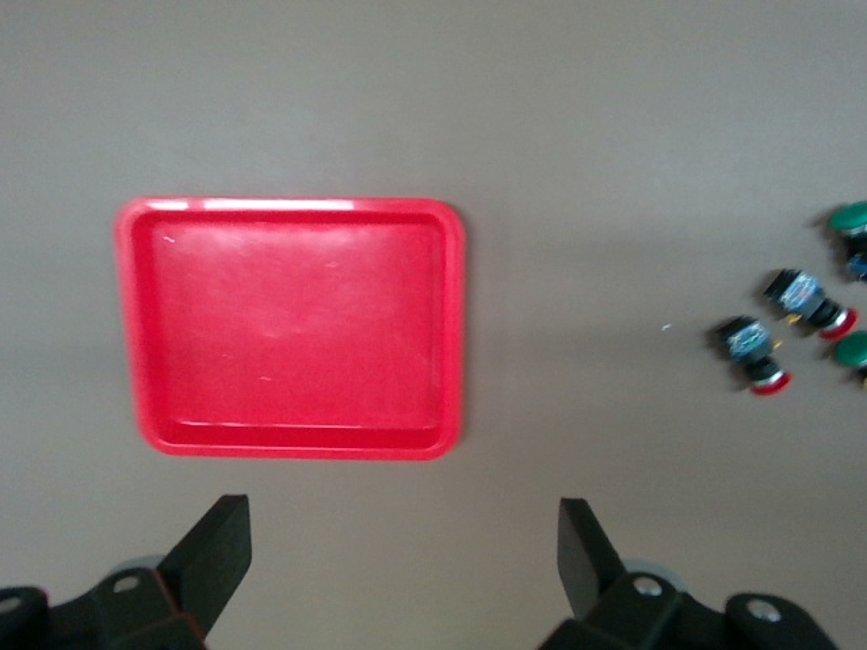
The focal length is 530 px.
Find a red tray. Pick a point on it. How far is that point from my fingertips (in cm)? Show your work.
Where the fingertips would meet: at (404, 529), depth ≈ 16.4 cm
Red tray: at (295, 324), depth ≈ 54.6 cm
Forward = object depth − fingertip depth = 54.6 − 16.4 = 38.2 cm
Right of the fingertips ≈ -13.7 cm
Down from the fingertips ≈ -6.9 cm
Distance = √(forward² + right² + down²) = √(38.2² + (-13.7)² + (-6.9)²) = 41.2 cm
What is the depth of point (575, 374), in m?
0.556
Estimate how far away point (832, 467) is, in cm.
57.8
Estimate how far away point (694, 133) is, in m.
0.503
